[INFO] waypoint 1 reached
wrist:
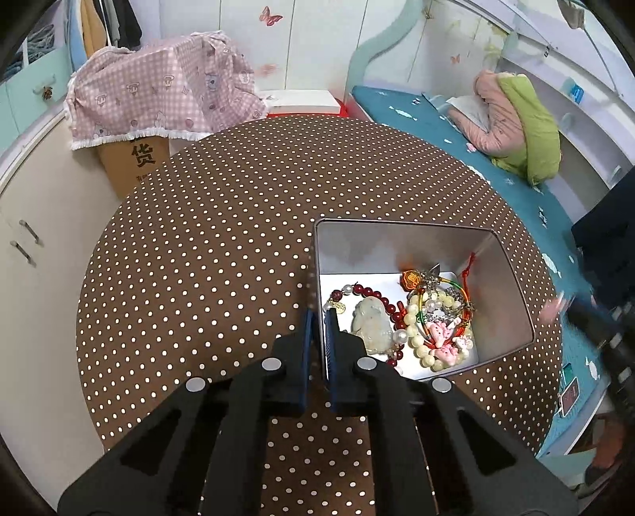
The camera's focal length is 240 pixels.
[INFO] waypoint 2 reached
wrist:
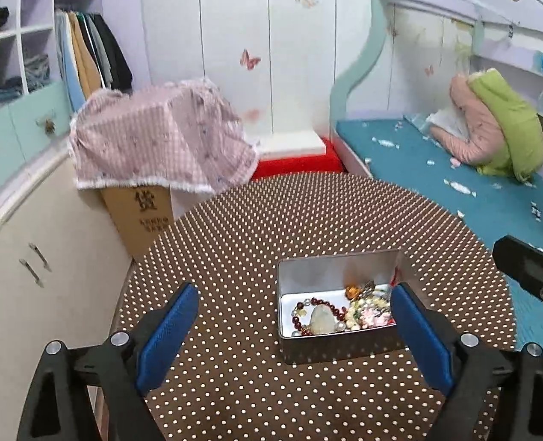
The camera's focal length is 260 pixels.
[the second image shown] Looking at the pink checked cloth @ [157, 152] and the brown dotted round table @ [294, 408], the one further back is the pink checked cloth.
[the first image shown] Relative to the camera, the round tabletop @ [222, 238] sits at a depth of 20.5 cm.
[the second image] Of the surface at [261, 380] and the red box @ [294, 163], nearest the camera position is the surface at [261, 380].
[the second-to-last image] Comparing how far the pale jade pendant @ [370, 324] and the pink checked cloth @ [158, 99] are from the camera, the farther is the pink checked cloth.
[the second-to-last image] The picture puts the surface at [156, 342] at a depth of 14.7 cm.
